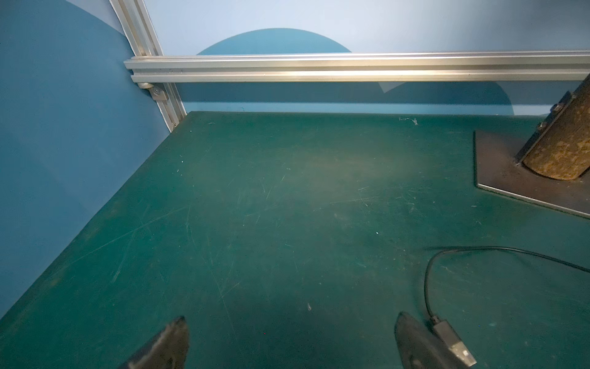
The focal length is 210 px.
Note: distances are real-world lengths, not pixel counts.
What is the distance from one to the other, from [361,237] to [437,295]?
0.240 ft

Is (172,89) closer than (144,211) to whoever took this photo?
No

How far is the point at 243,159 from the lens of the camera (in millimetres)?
298

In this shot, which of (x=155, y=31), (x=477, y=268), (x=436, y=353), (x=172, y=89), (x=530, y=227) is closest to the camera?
(x=436, y=353)

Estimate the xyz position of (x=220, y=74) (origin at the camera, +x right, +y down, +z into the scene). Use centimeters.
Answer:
(-11.6, -19.1, 33.7)

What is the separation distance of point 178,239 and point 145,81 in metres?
0.284

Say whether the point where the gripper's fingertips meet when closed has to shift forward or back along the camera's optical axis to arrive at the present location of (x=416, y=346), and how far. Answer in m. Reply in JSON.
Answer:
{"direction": "back", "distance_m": 0.020}

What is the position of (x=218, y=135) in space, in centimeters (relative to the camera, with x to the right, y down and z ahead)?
(-12.1, -10.0, 34.4)

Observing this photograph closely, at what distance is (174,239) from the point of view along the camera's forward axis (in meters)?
0.217

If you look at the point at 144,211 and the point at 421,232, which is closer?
the point at 421,232

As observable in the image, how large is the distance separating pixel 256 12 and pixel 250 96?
11.8 centimetres

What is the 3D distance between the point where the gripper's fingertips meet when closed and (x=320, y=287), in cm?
8.8

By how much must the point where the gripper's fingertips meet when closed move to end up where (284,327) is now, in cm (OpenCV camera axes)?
(-0.5, 4.1, 6.4)

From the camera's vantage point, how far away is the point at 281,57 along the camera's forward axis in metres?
0.322

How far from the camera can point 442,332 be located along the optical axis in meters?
0.147

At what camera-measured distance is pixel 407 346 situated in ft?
0.263

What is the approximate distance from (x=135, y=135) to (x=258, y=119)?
209 mm

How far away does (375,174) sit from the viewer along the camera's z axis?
0.874 ft

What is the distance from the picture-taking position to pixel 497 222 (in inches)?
8.41

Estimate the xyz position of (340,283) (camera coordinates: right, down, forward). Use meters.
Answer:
(0.043, 0.068, 0.178)

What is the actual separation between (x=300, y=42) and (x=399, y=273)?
0.336 m

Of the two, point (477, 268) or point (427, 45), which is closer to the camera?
point (477, 268)

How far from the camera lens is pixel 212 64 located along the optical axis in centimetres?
33.0

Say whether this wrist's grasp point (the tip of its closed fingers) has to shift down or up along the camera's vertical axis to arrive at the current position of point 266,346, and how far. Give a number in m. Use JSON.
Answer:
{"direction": "down", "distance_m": 0.049}

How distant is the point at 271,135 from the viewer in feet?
1.104

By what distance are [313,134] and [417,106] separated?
0.195 meters

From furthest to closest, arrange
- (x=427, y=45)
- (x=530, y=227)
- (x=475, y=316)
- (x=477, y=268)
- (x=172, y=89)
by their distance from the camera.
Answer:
(x=172, y=89) → (x=427, y=45) → (x=530, y=227) → (x=477, y=268) → (x=475, y=316)
